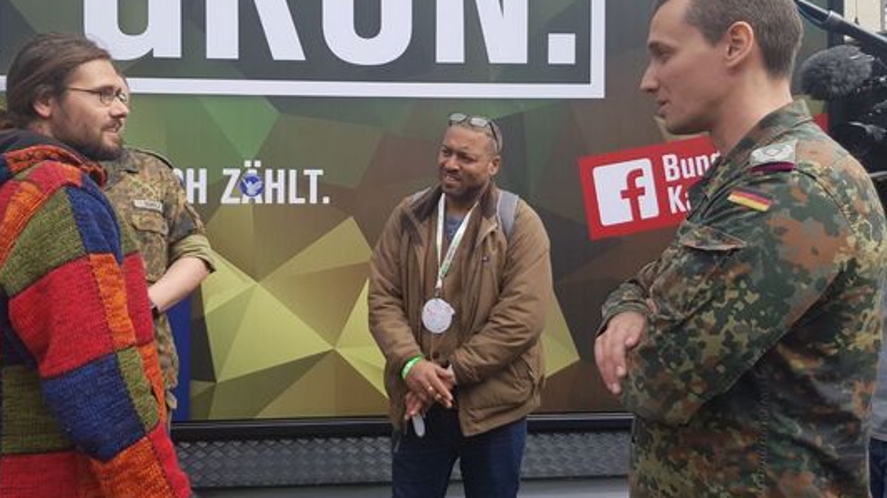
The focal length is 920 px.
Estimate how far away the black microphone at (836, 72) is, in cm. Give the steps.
Edge pixels: (799, 85), (874, 60)
Physical size across the line of sight ≈ 19.9 cm
Apparent size = √((874 − 799)² + (85 − 60)²) = 79 px
Depth = focal length × physical size ÷ apparent size = 920 × 19.9 ÷ 79 = 231.7 cm
